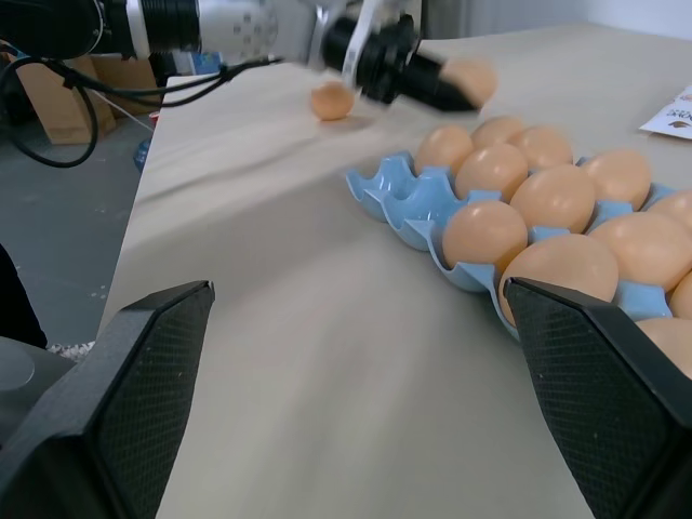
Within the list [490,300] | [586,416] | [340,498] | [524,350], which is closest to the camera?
[586,416]

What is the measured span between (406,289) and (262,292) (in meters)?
0.08

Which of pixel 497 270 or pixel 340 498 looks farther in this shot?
pixel 497 270

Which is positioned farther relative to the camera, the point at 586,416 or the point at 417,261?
the point at 417,261

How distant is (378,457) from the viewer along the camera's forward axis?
0.17 meters

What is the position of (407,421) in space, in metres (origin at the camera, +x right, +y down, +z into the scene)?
(0.029, 0.069, 0.179)

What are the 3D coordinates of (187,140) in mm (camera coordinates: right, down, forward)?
(-167, -130, 469)

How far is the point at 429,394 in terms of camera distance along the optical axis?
18.9 cm

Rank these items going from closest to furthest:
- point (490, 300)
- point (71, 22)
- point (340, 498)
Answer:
1. point (340, 498)
2. point (490, 300)
3. point (71, 22)

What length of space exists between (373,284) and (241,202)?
0.484 feet

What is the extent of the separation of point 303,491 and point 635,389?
0.13 meters

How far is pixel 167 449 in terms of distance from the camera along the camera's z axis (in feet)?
0.24

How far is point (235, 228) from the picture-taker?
1.021ft

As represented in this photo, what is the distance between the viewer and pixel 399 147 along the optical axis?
409 mm

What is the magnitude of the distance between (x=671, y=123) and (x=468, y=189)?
26.8 centimetres

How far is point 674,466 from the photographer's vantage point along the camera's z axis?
0.182 feet

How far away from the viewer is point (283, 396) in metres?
0.19

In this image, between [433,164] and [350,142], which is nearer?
[433,164]

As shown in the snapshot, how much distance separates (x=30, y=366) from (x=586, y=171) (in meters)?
0.49

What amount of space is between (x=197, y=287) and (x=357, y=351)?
0.13 meters

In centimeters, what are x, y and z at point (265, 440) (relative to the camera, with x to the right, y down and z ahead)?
(-3.0, 7.6, 17.6)

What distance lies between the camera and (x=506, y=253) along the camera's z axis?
204 millimetres

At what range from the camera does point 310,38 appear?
0.34m
